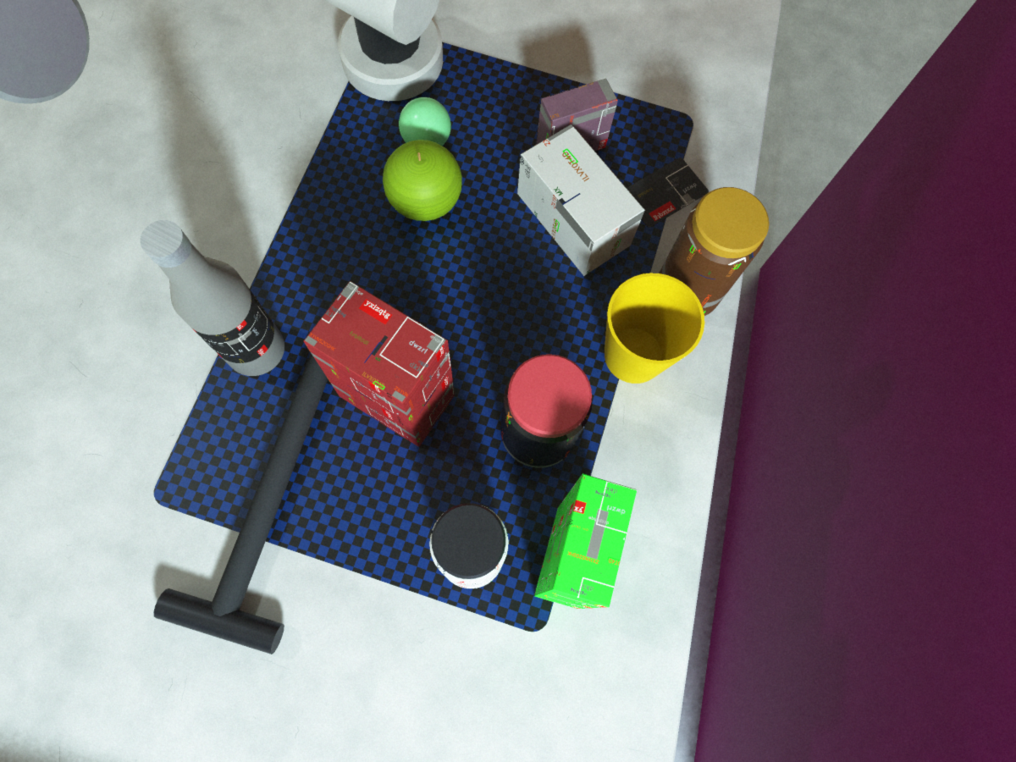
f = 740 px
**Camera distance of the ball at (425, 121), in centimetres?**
78.0

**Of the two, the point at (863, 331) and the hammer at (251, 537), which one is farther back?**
point at (863, 331)

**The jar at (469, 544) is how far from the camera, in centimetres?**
55.7

